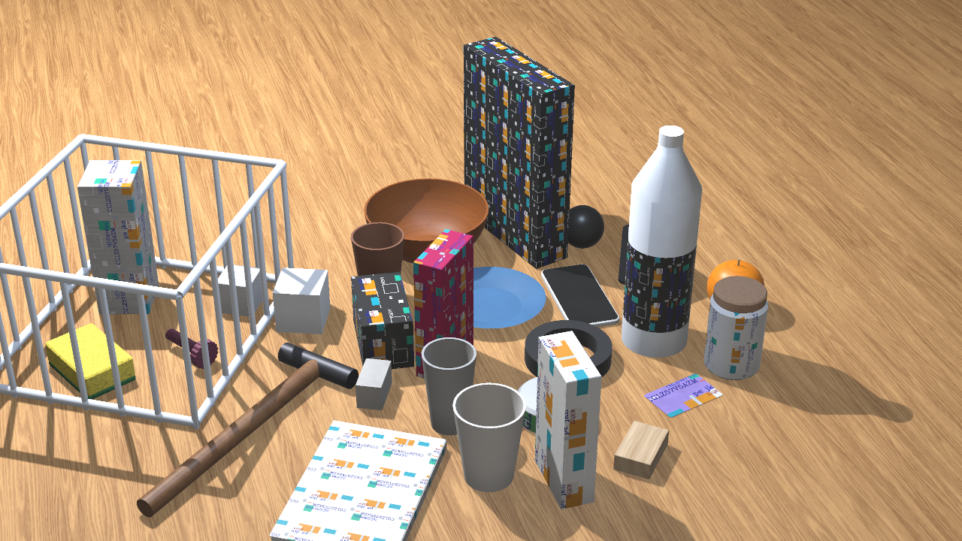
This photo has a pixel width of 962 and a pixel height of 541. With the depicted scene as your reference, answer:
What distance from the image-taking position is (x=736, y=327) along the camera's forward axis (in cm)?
178.1

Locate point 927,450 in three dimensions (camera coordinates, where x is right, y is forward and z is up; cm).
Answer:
(53.8, 171.4, -21.7)

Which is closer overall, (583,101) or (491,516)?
(491,516)

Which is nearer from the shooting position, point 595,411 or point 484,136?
point 595,411

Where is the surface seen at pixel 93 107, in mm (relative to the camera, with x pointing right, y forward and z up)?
(-679, 2492, 285)

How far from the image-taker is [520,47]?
271.6 cm

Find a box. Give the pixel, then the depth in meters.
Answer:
(382, 318), 1.817 meters

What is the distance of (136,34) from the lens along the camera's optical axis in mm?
2764

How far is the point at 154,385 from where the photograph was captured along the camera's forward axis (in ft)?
5.653

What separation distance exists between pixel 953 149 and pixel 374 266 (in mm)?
1053

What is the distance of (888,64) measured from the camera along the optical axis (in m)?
2.654

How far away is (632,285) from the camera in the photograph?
1.836m

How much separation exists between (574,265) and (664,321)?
9.48 inches

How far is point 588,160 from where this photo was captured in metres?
2.334

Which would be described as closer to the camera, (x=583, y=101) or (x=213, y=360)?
(x=213, y=360)

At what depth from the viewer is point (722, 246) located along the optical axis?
210.7 centimetres

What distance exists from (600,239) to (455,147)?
366 mm

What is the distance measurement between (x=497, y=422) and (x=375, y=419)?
175 millimetres

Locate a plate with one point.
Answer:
(505, 297)
